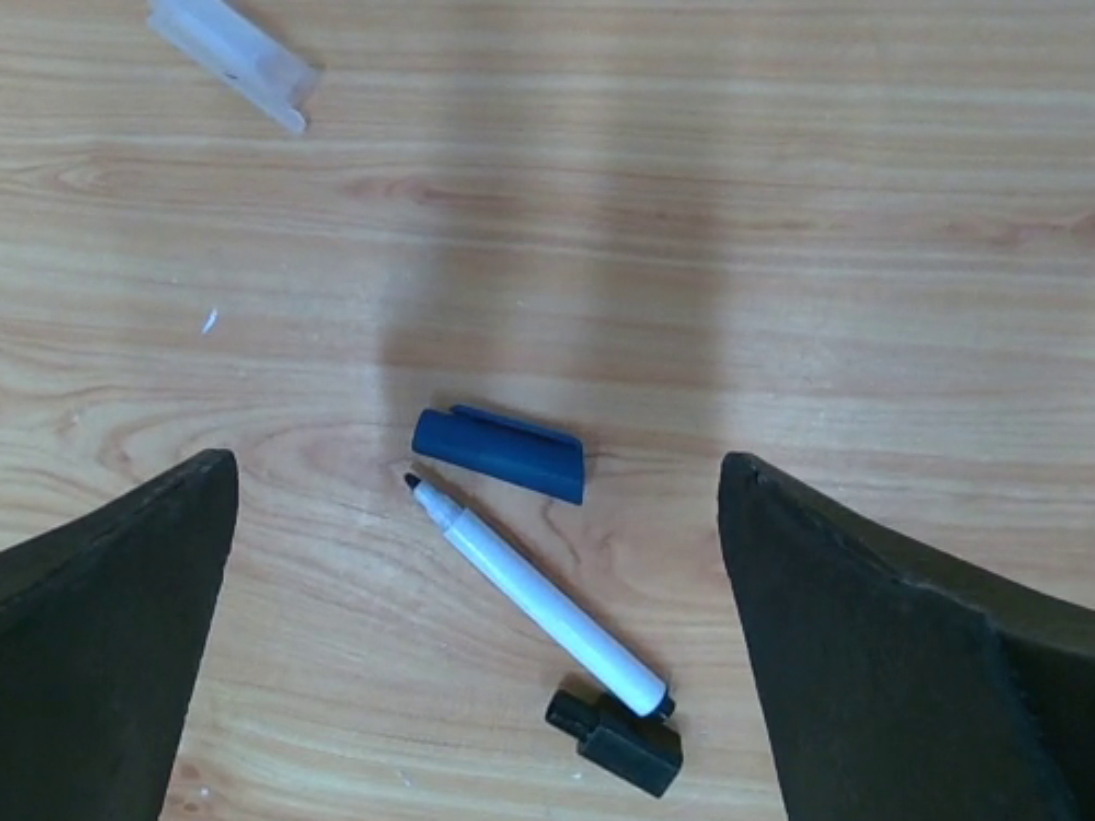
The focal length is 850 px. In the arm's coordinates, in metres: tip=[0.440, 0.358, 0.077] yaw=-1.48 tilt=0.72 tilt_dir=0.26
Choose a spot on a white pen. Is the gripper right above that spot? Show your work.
White pen: pixel (636, 686)
Spot straight below the gripper: (487, 409)
Offset right in the image ≈ 0.037 m
Offset up in the image ≈ -0.066 m
Image right, in the arm's axes = (cos(yaw), sin(yaw)) = (cos(-1.48), sin(-1.48)) = (0.091, -0.996)
Image up, in the arm's axes = (-sin(yaw), cos(yaw)) = (0.996, 0.091)
Move = offset right * image right + offset up * image up = 0.037 * (0.091, -0.996) + (-0.066) * (0.996, 0.091) = (-0.062, -0.043) m
New position = tip + move = (0.440, 0.358) + (-0.062, -0.043) = (0.378, 0.315) m
Distance to move = sqrt((-0.062)^2 + (-0.043)^2) = 0.075 m
Lined up (within 0.02 m)? 0.075 >= 0.02, so no
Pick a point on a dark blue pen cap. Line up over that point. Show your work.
Dark blue pen cap: pixel (535, 456)
Spot straight below the gripper: (487, 409)
Offset right in the image ≈ 0.012 m
Offset up in the image ≈ -0.009 m
Image right, in the arm's axes = (cos(yaw), sin(yaw)) = (cos(-1.48), sin(-1.48)) = (0.091, -0.996)
Image up, in the arm's axes = (-sin(yaw), cos(yaw)) = (0.996, 0.091)
Move = offset right * image right + offset up * image up = 0.012 * (0.091, -0.996) + (-0.009) * (0.996, 0.091) = (-0.008, -0.013) m
New position = tip + move = (0.440, 0.358) + (-0.008, -0.013) = (0.432, 0.345) m
Distance to move = sqrt((-0.008)^2 + (-0.013)^2) = 0.015 m
Lined up before the move (within 0.02 m)? 0.015 < 0.02, so yes
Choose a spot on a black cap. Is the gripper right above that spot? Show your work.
Black cap: pixel (631, 745)
Spot straight below the gripper: (487, 409)
Offset right in the image ≈ 0.037 m
Offset up in the image ≈ -0.081 m
Image right, in the arm's axes = (cos(yaw), sin(yaw)) = (cos(-1.48), sin(-1.48)) = (0.091, -0.996)
Image up, in the arm's axes = (-sin(yaw), cos(yaw)) = (0.996, 0.091)
Move = offset right * image right + offset up * image up = 0.037 * (0.091, -0.996) + (-0.081) * (0.996, 0.091) = (-0.077, -0.044) m
New position = tip + move = (0.440, 0.358) + (-0.077, -0.044) = (0.363, 0.314) m
Distance to move = sqrt((-0.077)^2 + (-0.044)^2) = 0.089 m
Lined up (within 0.02 m)? 0.089 >= 0.02, so no
